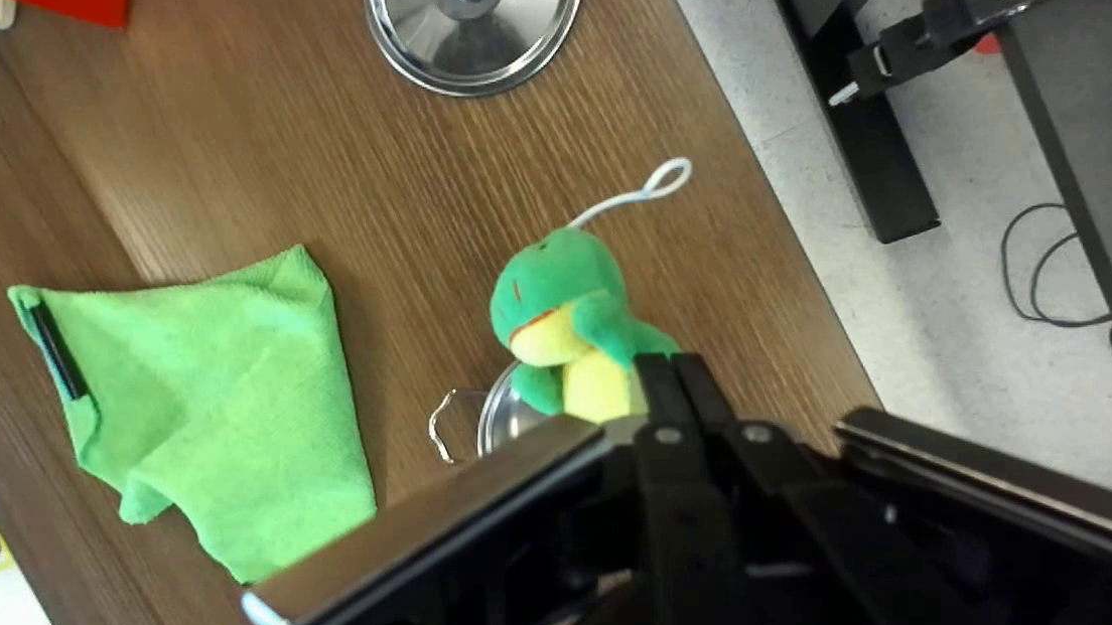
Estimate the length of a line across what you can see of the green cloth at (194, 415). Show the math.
True size ≈ 13.7 cm
Edges: (168, 286), (226, 565)
Size in the image = sqrt((226 - 168)^2 + (565 - 286)^2) = 285 px
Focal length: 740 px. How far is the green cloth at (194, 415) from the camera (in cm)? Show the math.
Depth = focal length * true size / size in the image = 740 * 13.7 / 285 = 35.6 cm
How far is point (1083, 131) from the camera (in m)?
0.284
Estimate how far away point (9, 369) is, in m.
0.386
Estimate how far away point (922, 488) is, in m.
0.113
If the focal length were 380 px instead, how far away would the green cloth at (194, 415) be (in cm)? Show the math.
Depth = focal length * true size / size in the image = 380 * 13.7 / 285 = 18.3 cm
